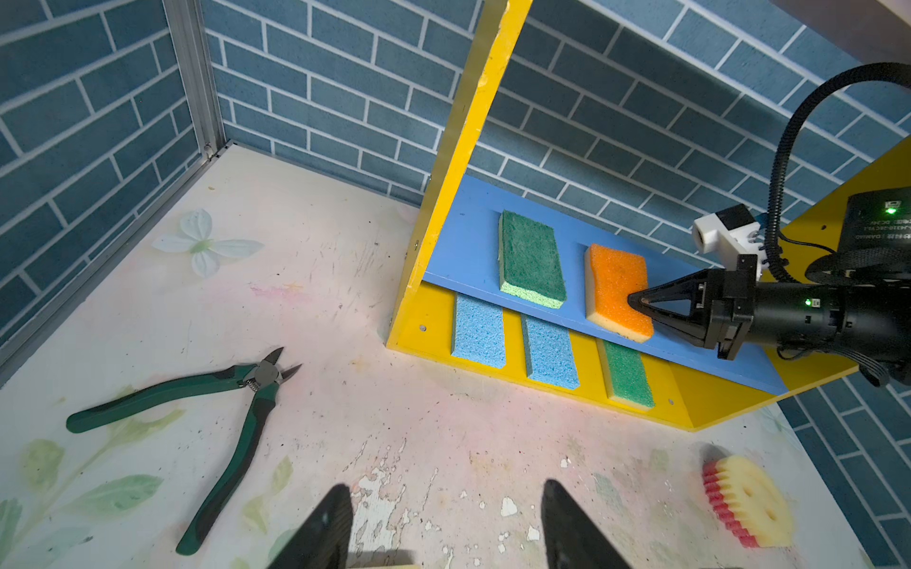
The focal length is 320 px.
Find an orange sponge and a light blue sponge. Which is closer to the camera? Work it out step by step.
Orange sponge: at (615, 269), depth ~ 39.4 cm
Light blue sponge: at (478, 340), depth ~ 44.4 cm
Compare the depths: 39.4 < 44.4
Answer: orange sponge
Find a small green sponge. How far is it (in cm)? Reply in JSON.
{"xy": [621, 360], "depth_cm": 51.1}
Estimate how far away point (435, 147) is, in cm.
56.3
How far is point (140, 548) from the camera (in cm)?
25.0
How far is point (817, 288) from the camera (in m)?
0.267
